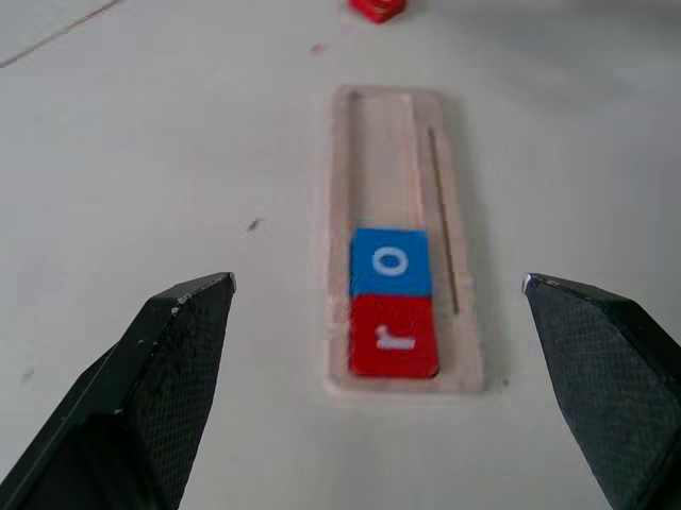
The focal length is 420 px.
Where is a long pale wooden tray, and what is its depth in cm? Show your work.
Position in the image: (391, 170)
Edge pixels: (328, 240), (464, 240)
Span in pixels = 464 - 328 = 136 px
Real span: about 6.1 cm
Distance from the camera = focal length * real span / span in pixels = 420 * 6.1 / 136 = 18.8 cm
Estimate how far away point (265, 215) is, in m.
0.190
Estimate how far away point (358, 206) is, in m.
0.196
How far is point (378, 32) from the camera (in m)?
0.269
